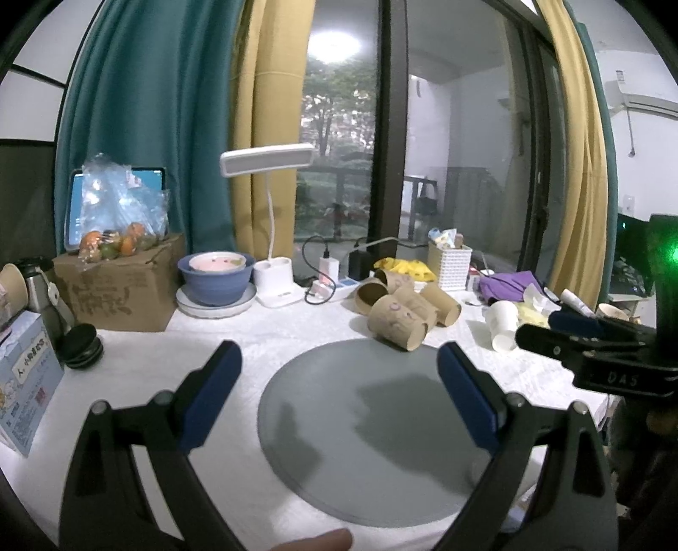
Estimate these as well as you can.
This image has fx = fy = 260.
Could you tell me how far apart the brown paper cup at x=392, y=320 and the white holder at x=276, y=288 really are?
Approximately 28 cm
